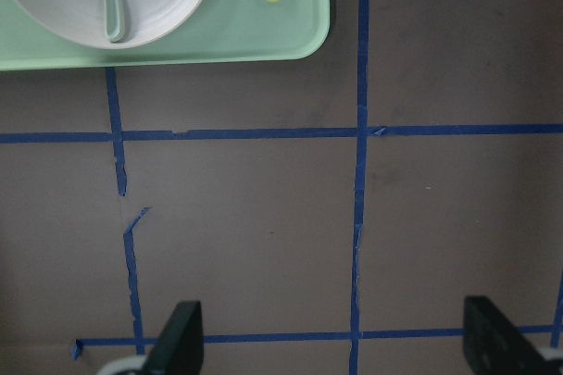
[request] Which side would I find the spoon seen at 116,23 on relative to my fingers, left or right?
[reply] Left
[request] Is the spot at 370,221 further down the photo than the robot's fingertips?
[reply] No
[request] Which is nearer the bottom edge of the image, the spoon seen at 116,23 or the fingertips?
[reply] The fingertips
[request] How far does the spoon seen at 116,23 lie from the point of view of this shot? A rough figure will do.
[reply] 40 centimeters
